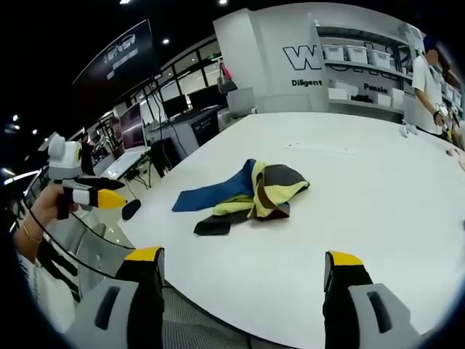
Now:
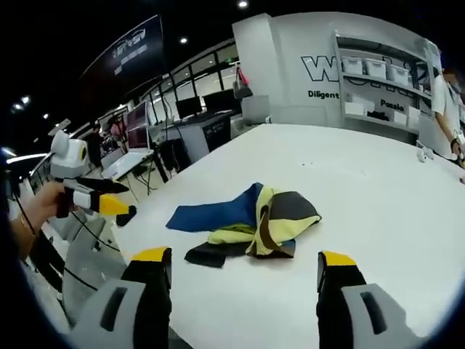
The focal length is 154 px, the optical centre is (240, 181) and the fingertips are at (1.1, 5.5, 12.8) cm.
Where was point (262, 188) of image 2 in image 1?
[255, 163]
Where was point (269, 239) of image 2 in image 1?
[267, 200]
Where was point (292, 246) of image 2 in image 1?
[287, 207]
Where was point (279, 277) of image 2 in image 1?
[278, 235]
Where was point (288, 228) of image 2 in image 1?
[281, 192]
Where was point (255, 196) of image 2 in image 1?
[250, 170]
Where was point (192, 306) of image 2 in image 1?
[204, 274]
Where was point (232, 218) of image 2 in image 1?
[232, 192]
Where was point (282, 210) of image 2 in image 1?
[274, 178]
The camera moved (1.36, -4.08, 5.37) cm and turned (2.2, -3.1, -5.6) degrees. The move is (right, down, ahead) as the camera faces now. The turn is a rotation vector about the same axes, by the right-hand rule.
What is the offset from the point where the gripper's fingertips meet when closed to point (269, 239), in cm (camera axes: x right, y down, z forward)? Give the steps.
In image 1: (267, 200)
Lens distortion: too large to triangulate
Estimated depth ~ 22.5 cm
Right of the camera ~ 4.6 cm
Down from the camera ~ 9.0 cm
From the fingertips = (right, down, depth) - fingertips = (4.6, 9.0, 22.5) - (1.1, 5.5, 12.8) = (3.5, 3.5, 9.7) cm
Between the fingers? no
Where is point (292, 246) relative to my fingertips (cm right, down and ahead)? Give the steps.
In image 1: (287, 207)
Lens distortion: too large to triangulate
Estimated depth ~ 25.1 cm
Right of the camera ~ 9.4 cm
Down from the camera ~ 11.7 cm
From the fingertips = (right, down, depth) - fingertips = (9.4, 11.7, 25.1) - (1.1, 5.5, 12.8) = (8.3, 6.2, 12.3) cm
Between the fingers? no
